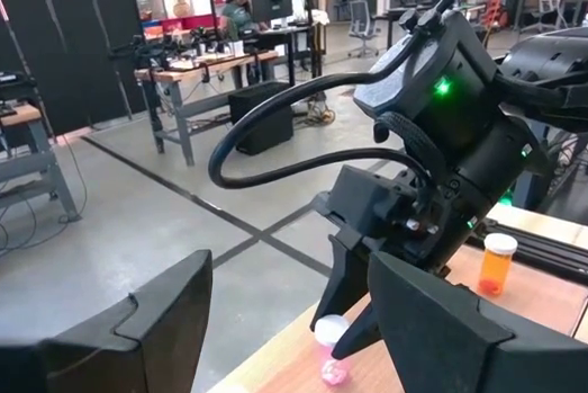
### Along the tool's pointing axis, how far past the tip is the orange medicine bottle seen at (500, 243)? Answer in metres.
0.221

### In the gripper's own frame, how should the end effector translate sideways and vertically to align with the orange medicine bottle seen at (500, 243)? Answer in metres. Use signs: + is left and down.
-0.219, 0.099

